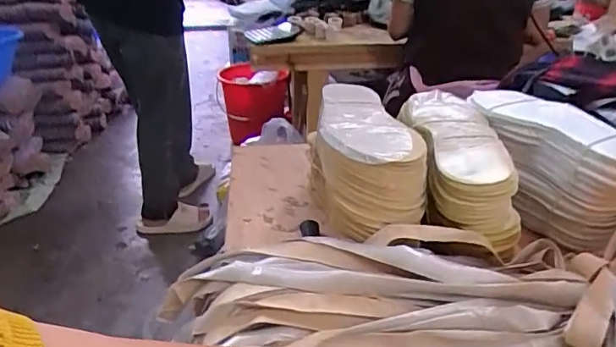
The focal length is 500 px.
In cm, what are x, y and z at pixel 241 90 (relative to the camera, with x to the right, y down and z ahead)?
(-31.6, -39.2, 239.8)

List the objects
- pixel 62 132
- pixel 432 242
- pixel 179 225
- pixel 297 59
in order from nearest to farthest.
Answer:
pixel 432 242 < pixel 297 59 < pixel 179 225 < pixel 62 132

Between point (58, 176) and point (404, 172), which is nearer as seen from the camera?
point (404, 172)

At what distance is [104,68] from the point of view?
2.627 metres

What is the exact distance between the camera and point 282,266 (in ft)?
1.719

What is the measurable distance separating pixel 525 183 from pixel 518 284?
0.203m

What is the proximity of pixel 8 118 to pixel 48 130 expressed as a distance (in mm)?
485

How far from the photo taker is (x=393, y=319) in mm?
456

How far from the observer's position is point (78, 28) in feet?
7.840

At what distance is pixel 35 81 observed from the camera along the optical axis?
2.299m

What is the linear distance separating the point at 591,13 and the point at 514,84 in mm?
1540

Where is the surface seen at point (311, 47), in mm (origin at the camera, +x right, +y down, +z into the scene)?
(12, -406, 1629)

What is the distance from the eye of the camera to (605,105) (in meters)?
0.662

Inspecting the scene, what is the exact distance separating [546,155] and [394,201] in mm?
236

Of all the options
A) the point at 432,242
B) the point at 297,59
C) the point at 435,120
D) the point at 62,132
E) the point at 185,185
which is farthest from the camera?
the point at 62,132

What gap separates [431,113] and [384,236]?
0.213m

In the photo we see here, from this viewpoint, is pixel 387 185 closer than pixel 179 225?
Yes

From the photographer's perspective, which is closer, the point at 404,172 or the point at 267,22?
the point at 404,172

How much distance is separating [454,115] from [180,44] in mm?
1103

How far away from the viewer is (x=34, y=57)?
2.245 meters

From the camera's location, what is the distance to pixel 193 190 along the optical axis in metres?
2.133

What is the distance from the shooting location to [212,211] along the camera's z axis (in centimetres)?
196.3

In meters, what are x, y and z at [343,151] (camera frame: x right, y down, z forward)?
(0.037, -0.024, 0.531)
